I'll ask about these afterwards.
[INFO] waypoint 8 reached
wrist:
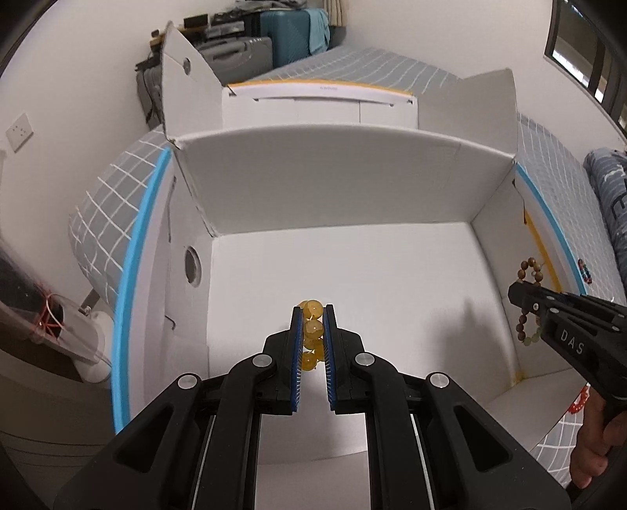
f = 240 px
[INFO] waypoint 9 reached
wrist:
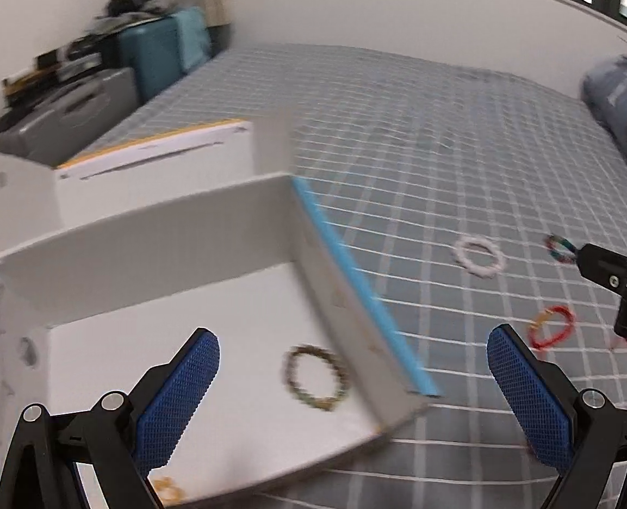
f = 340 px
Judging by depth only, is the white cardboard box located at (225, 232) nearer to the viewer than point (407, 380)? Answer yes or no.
no
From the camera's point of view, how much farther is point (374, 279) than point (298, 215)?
around 0.061m
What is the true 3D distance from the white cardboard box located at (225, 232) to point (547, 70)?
around 1.275m
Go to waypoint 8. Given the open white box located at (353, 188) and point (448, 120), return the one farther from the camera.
point (448, 120)
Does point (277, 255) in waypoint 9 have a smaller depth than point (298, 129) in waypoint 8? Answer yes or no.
no
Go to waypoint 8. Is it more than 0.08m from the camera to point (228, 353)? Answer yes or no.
yes
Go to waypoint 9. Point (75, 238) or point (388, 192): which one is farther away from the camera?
point (388, 192)
